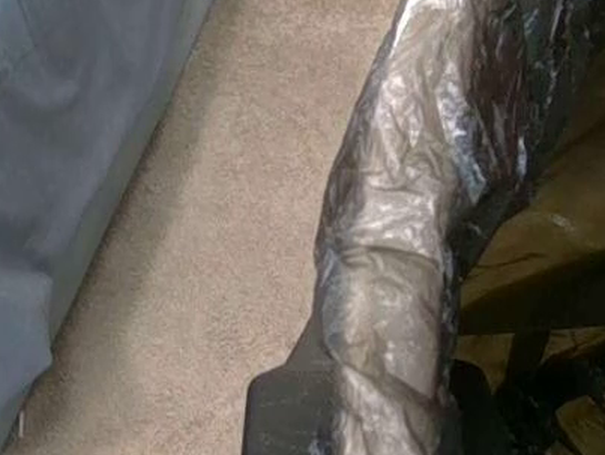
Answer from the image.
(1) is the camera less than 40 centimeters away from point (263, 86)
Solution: nope
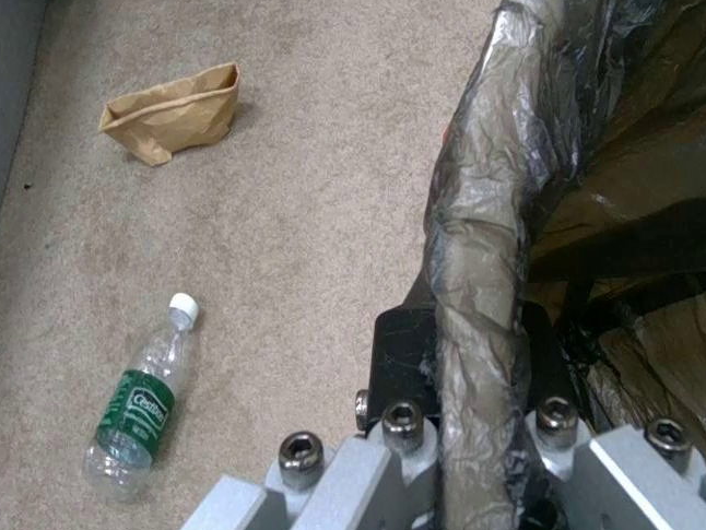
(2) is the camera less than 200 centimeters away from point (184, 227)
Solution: yep
